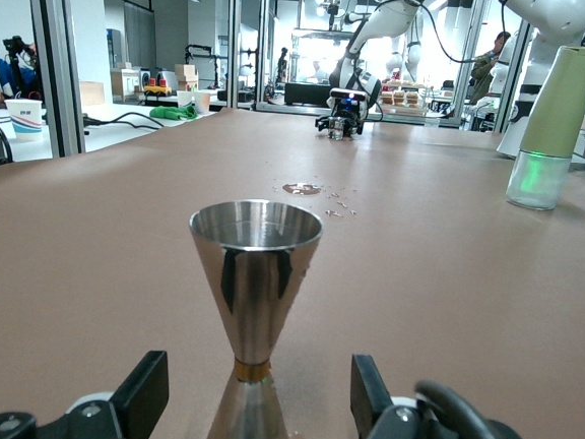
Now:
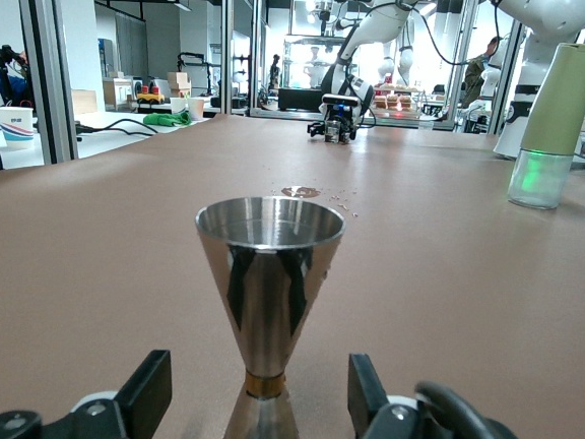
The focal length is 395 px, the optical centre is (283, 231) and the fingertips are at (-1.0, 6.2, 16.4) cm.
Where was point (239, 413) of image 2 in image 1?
[228, 397]
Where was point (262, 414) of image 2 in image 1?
[249, 397]
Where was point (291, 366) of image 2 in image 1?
[281, 356]
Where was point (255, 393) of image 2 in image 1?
[243, 379]
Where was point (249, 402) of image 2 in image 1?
[237, 387]
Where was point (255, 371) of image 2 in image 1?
[243, 359]
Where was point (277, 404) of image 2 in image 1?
[263, 389]
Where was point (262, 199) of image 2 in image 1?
[251, 203]
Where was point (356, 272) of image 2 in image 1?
[351, 270]
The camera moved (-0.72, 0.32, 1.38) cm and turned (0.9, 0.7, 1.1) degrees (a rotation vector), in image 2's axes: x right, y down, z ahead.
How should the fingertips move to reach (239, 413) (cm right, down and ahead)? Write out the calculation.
Same point in image 1: (228, 397)
Lens distortion: small
Corrected for the turn = (228, 397) rotated by (-0.9, -0.7, -1.1) degrees = (226, 406)
Parallax in x = 226 - 239 = -13 px
Pixels from centre = 226 - 283 = -57 px
Depth = (focal length * move right - pixels from centre * move ahead) / parallax = (395 * (-0.72) - (-57) * 1.38) / (-13) = (-284.4 - (-78.66)) / (-13) = -205.74 / (-13) = 15.8 cm
Right of the camera = (x - centre x) * depth / focal length = (239 - 283) * 15.8 / 395 = -1.8 cm
Down from the camera = (y - centre y) * depth / focal length = (413 - 231) * 15.8 / 395 = 7.3 cm
From the fingertips = (right, down, depth) - fingertips = (-1.8, 7.3, 15.8) - (-1.0, 6.2, 16.4) = (-0.8, 1.1, -0.6) cm
Would closing now pinch that exact spot? maybe
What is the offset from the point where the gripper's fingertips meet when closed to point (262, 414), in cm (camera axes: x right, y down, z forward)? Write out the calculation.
Same point in image 1: (249, 397)
Lens distortion: small
Corrected for the turn = (249, 397) rotated by (-0.9, -0.7, -1.1) degrees = (247, 405)
Parallax in x = 247 - 262 = -15 px
Pixels from centre = 247 - 283 = -36 px
Depth = (focal length * move right - pixels from centre * move ahead) / parallax = (395 * (-0.72) - (-36) * 1.38) / (-15) = (-284.4 - (-49.68)) / (-15) = -234.72 / (-15) = 15.6 cm
Right of the camera = (x - centre x) * depth / focal length = (262 - 283) * 15.6 / 395 = -0.8 cm
Down from the camera = (y - centre y) * depth / focal length = (414 - 231) * 15.6 / 395 = 7.2 cm
From the fingertips = (right, down, depth) - fingertips = (-0.8, 7.2, 15.6) - (-1.0, 6.2, 16.4) = (0.2, 1.0, -0.8) cm
Would closing now pinch that exact spot? yes
